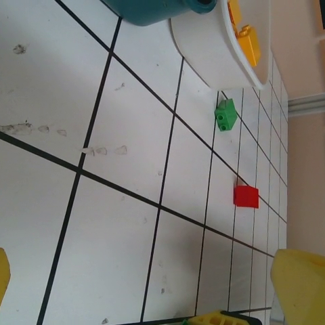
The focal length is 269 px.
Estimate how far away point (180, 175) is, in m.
0.29
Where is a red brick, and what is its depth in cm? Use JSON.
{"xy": [246, 195], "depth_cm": 39.7}
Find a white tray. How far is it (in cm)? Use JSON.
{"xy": [206, 41], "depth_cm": 26.2}
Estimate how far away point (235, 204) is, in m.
0.41
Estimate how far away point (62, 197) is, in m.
0.17
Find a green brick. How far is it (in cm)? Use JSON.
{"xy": [226, 113], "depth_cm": 36.2}
